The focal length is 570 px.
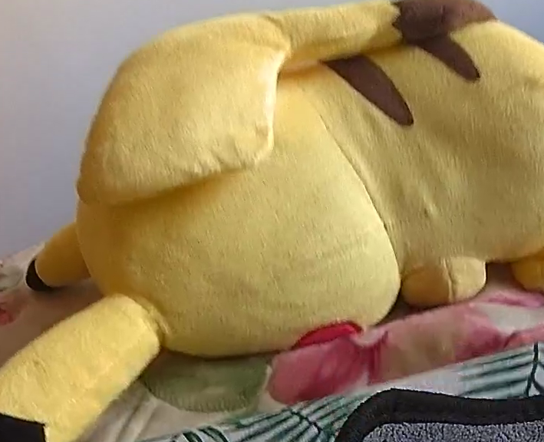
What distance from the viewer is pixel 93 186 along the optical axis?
0.314 m

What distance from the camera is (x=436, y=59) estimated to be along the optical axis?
368 millimetres

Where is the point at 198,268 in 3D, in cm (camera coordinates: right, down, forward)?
(-4.3, 2.7, 33.1)

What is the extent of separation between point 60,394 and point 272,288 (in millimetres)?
137

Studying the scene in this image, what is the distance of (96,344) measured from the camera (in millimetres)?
312

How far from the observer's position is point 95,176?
31.1 cm

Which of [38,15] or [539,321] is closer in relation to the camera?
[539,321]

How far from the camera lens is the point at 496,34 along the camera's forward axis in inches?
14.80

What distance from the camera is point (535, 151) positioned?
350 millimetres

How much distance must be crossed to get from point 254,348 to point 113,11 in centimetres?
114.0

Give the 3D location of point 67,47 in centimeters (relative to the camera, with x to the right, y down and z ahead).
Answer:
(-49.0, -43.0, 127.4)

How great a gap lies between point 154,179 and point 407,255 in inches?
6.63

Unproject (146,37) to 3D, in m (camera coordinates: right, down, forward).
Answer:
(-0.297, -0.438, 1.282)

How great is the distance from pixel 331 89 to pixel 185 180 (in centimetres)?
12.4

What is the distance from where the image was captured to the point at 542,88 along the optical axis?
1.153 feet

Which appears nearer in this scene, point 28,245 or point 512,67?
point 512,67

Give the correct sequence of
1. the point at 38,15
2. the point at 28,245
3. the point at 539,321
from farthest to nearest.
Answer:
the point at 28,245
the point at 38,15
the point at 539,321

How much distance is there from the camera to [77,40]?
1.269 metres

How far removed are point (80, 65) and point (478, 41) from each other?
1126mm

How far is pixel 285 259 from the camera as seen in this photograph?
335mm

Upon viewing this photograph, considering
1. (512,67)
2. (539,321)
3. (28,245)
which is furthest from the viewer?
(28,245)

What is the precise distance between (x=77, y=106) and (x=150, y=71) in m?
1.085

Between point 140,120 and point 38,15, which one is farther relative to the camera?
point 38,15
